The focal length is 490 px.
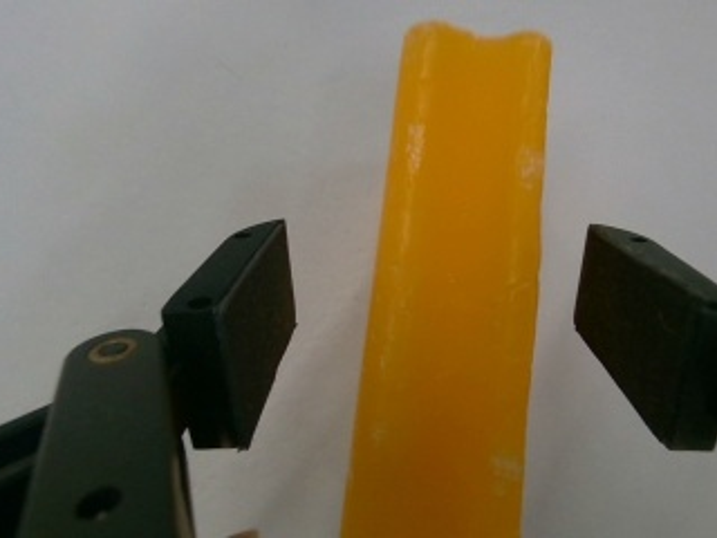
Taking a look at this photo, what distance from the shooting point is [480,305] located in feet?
0.270

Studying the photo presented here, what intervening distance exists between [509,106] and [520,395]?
0.053m

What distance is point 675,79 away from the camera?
0.524 ft

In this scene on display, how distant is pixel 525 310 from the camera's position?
3.24 inches

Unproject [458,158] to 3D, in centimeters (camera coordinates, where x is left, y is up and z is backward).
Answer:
(-1.8, 2.0, -8.8)

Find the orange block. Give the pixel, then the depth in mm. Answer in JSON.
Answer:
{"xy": [455, 292], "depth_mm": 83}

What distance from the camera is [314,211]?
157 mm

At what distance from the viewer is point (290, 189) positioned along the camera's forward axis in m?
0.159

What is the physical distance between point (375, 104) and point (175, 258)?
3.20 inches

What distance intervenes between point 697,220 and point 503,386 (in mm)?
117

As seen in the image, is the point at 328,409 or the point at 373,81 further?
the point at 373,81

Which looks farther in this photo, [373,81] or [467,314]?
[373,81]

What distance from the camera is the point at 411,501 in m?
0.079

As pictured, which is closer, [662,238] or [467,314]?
[467,314]

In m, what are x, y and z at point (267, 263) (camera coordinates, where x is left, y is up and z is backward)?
(0.017, 0.001, -0.096)

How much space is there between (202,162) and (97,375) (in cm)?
10.6

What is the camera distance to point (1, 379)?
0.152 metres

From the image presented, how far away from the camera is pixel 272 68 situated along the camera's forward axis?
16.8cm
